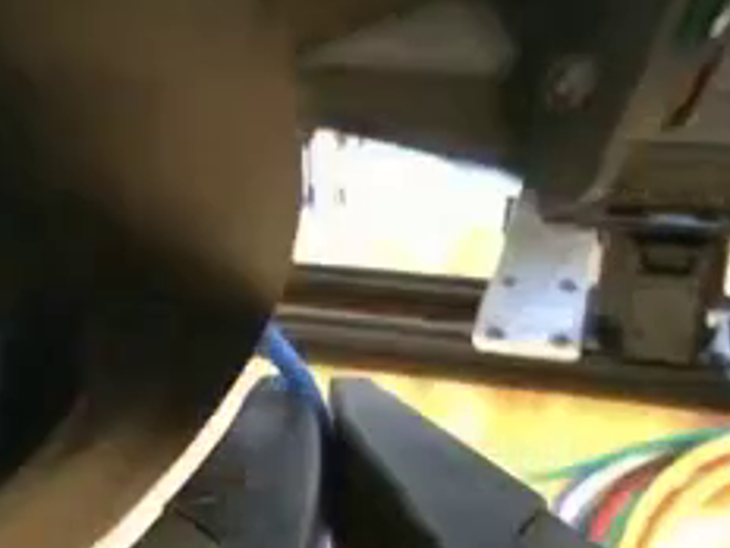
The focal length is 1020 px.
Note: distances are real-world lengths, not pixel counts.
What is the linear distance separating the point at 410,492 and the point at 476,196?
60.1cm

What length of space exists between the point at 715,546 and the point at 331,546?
0.360 meters

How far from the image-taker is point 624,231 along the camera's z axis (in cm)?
50.3

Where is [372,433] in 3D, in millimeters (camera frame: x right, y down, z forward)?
(0, 14, 89)

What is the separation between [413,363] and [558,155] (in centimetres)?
40.1

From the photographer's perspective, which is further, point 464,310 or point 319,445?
point 464,310

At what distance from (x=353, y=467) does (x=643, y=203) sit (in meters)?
0.423

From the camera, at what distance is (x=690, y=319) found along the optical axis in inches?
19.86

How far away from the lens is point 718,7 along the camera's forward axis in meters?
0.125

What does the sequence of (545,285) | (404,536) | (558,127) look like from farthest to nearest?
(545,285), (558,127), (404,536)

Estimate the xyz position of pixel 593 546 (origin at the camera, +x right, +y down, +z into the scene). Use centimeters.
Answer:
(1.5, 1.8, 7.2)

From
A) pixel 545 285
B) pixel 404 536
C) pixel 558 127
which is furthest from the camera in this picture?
pixel 545 285

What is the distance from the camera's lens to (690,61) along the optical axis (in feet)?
0.419

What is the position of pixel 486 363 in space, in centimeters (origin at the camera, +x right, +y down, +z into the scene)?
(5.7, 4.4, 52.1)

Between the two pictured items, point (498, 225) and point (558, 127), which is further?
point (498, 225)

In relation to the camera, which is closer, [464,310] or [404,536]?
[404,536]

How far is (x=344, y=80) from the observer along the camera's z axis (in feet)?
0.410

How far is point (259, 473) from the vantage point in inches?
3.13

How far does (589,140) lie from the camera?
0.424 ft

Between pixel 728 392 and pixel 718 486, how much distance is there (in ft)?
0.194

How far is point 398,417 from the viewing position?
0.094 m

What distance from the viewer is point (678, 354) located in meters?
0.508

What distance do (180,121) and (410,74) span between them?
0.104ft
